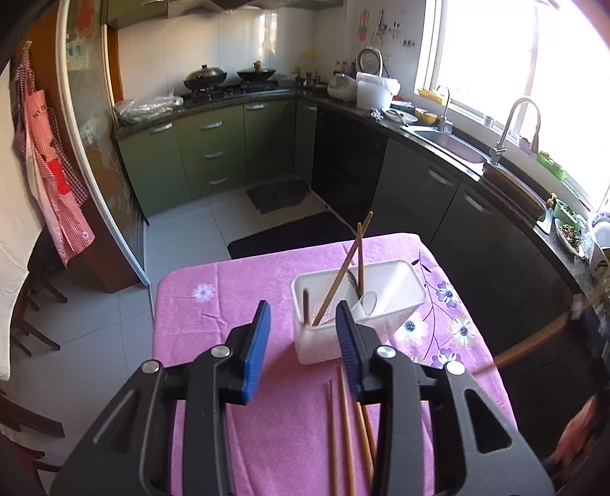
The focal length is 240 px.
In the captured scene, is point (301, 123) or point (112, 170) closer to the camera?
point (112, 170)

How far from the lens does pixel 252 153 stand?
1.64 metres

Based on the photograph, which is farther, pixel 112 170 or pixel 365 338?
pixel 112 170

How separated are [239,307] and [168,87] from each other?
6.308 feet

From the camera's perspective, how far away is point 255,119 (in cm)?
144.5

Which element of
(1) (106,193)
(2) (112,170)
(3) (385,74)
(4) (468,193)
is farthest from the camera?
(3) (385,74)

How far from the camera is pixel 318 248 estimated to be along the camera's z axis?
0.49 metres

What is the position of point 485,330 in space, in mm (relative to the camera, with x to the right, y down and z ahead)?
(813, 353, 761)

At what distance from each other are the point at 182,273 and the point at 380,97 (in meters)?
1.26

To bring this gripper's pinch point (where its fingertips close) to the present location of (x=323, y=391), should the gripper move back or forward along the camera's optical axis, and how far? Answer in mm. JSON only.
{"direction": "forward", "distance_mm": 168}

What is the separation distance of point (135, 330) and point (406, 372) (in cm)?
140.9

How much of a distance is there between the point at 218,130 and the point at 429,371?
5.500 feet

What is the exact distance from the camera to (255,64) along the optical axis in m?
1.20

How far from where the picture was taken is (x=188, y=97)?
4.465 feet

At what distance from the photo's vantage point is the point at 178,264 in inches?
52.90

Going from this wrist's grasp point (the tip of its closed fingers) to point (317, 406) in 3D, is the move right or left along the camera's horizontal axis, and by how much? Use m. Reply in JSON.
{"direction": "right", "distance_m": 0.023}

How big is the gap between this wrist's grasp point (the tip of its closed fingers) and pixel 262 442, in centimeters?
26.1

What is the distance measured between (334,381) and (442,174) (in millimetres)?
839

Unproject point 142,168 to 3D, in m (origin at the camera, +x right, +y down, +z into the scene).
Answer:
(-1.083, -0.557, 1.250)

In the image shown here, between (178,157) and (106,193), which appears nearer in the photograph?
(106,193)

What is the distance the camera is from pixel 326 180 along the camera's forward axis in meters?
1.56

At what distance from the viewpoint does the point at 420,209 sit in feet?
3.09

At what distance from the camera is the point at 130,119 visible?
1.01 metres

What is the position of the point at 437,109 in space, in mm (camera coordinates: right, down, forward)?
(852, -887, 1098)

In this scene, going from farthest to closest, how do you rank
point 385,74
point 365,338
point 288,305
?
point 385,74
point 288,305
point 365,338

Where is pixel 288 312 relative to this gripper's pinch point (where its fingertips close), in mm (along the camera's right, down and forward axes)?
(-22, 70, 256)

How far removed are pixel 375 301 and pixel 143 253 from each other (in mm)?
1584
